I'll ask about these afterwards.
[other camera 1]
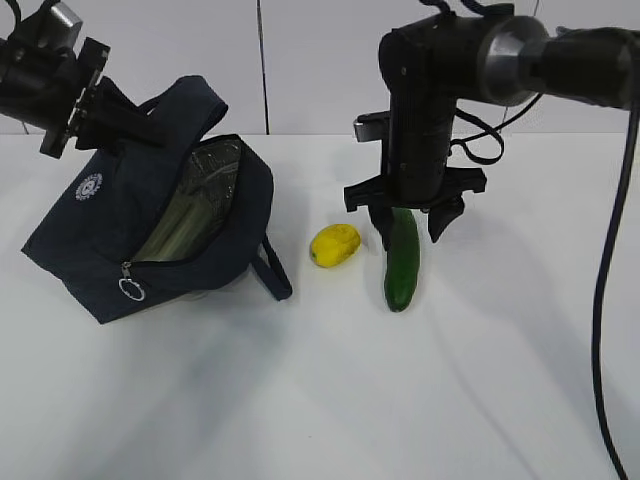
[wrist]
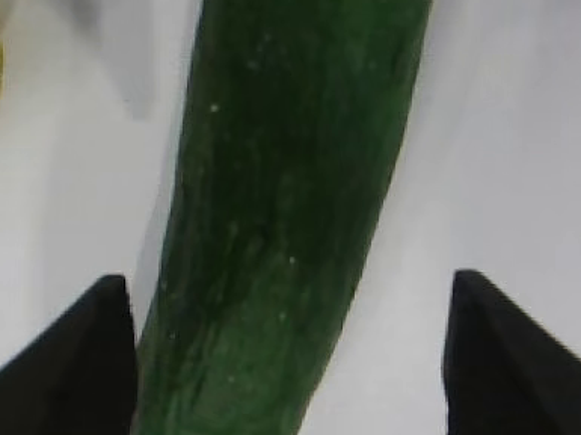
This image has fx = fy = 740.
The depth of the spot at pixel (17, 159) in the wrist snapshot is 16.7 centimetres.
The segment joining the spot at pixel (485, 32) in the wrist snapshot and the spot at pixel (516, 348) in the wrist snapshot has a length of 9.3 centimetres.
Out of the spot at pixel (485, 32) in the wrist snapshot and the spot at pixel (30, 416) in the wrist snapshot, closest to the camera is the spot at pixel (30, 416) in the wrist snapshot.
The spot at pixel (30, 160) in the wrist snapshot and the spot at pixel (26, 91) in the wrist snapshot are 1.6 centimetres apart.
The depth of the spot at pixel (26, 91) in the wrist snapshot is 16.2 centimetres.
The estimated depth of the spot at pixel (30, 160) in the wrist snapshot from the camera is 16.7 centimetres.
